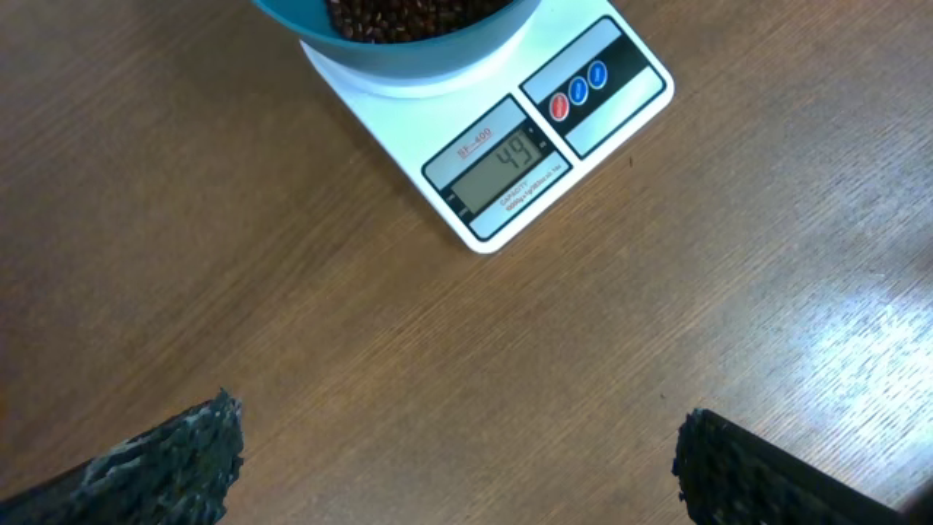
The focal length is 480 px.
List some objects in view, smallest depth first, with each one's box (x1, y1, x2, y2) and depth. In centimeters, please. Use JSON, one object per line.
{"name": "blue bowl", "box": [254, 0, 541, 79], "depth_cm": 24.7}
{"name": "white digital kitchen scale", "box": [303, 0, 674, 254], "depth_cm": 26.7}

